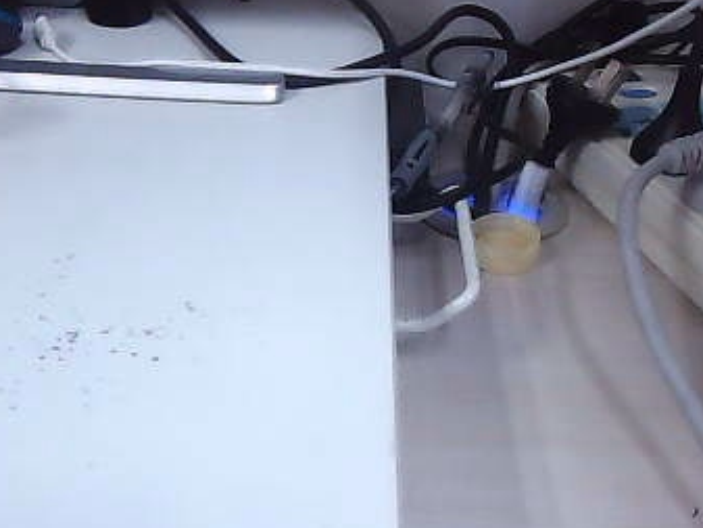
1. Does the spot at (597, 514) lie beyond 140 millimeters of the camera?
yes
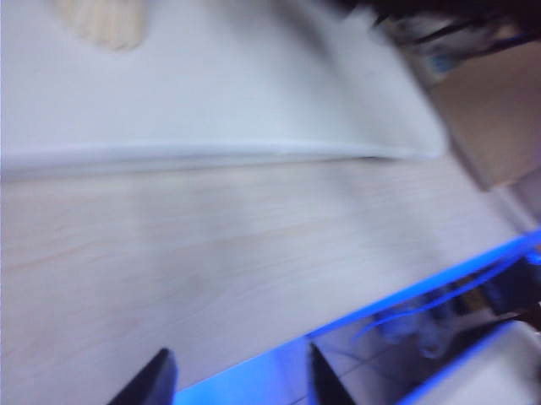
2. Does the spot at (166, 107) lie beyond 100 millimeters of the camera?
yes
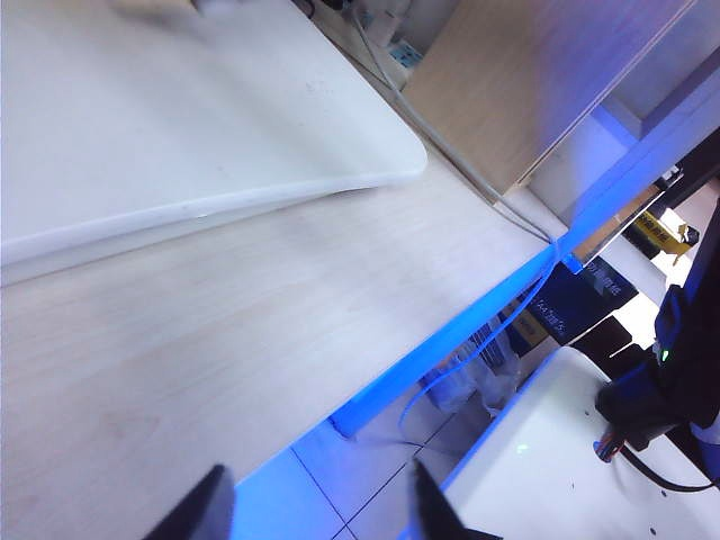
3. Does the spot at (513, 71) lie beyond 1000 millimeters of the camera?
no
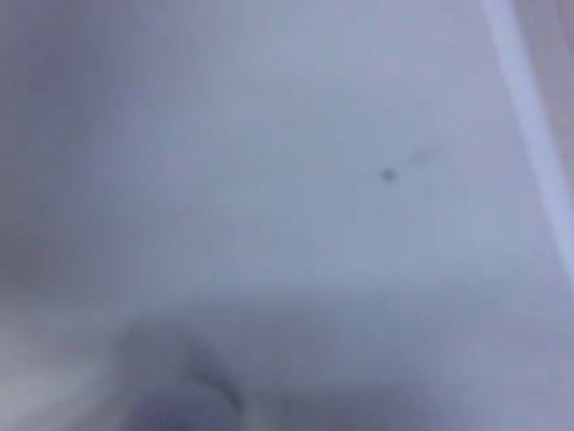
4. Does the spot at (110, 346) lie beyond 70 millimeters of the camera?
yes
